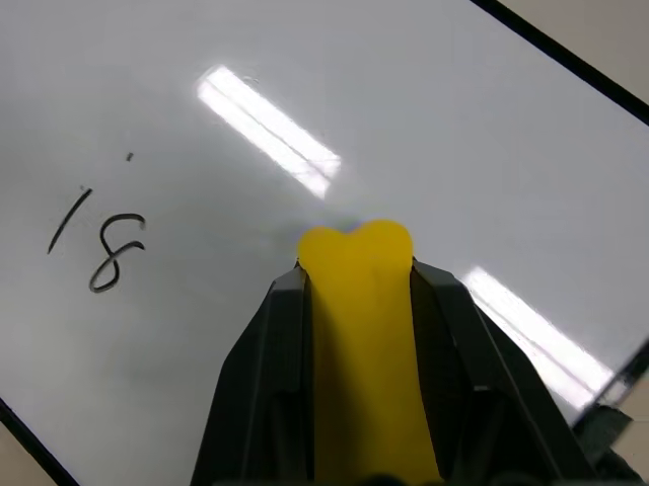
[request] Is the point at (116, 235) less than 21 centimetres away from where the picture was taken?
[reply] Yes
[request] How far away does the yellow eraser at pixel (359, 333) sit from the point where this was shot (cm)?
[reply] 8.9 centimetres or so.
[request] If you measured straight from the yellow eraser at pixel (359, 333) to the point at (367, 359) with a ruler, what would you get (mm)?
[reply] Somewhere around 6 millimetres.
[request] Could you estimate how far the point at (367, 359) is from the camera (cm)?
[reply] That's 8.8 centimetres.
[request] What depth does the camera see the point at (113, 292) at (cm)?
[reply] Maybe 13.8 centimetres.
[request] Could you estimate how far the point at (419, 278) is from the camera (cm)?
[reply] About 8.7 centimetres from the camera.
